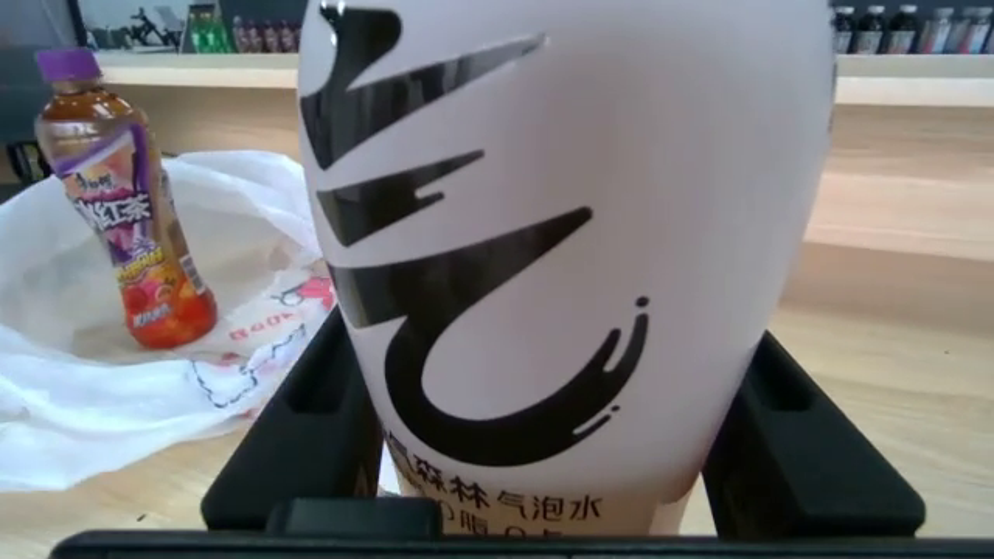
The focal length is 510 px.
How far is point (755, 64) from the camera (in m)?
0.049
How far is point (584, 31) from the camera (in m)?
0.047
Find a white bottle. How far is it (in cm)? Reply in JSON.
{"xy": [575, 247], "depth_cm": 5.6}
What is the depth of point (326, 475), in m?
0.070
